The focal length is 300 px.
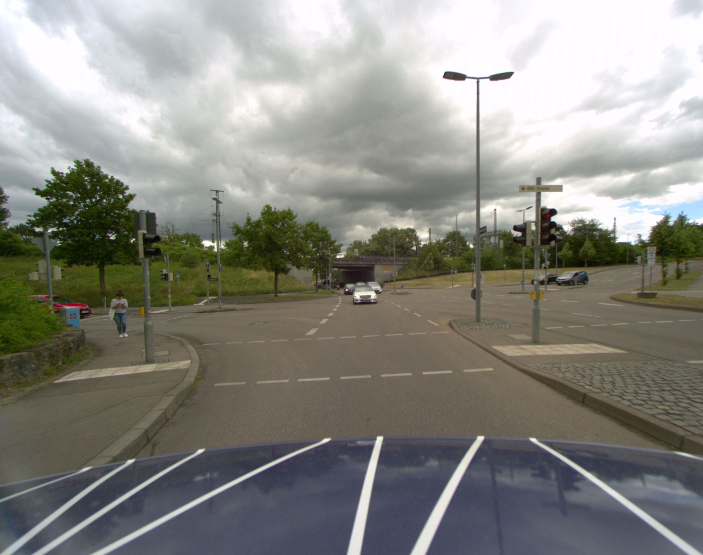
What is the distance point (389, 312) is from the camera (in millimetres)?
15130

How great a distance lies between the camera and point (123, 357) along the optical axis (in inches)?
333

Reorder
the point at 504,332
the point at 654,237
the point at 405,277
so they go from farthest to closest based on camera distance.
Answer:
the point at 405,277 > the point at 654,237 > the point at 504,332

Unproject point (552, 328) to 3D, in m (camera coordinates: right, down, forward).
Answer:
(6.20, 1.58, 8.50)

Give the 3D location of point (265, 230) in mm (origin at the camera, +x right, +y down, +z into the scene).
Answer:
(-8894, -5008, 33139)

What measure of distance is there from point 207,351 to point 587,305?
53.8 feet

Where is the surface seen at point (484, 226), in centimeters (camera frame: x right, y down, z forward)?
(420, -159, 900)

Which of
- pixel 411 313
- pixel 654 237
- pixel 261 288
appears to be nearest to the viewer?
pixel 411 313

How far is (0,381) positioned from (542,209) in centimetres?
997

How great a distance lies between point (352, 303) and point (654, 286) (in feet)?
89.4

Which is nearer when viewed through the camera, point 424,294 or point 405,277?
point 424,294

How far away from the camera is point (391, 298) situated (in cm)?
2753

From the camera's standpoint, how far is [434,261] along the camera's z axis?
6784 centimetres

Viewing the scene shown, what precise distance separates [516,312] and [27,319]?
50.0 ft

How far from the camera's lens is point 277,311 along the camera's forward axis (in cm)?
2102

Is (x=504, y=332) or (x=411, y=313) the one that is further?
(x=411, y=313)

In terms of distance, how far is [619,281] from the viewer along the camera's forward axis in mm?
35640

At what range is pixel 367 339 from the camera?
9017 mm

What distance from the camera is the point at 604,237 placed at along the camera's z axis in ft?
237

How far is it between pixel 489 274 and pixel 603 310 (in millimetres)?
47365

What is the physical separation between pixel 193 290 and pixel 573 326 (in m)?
35.9

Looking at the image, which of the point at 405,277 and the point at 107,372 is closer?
the point at 107,372

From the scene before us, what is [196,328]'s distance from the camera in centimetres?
1470
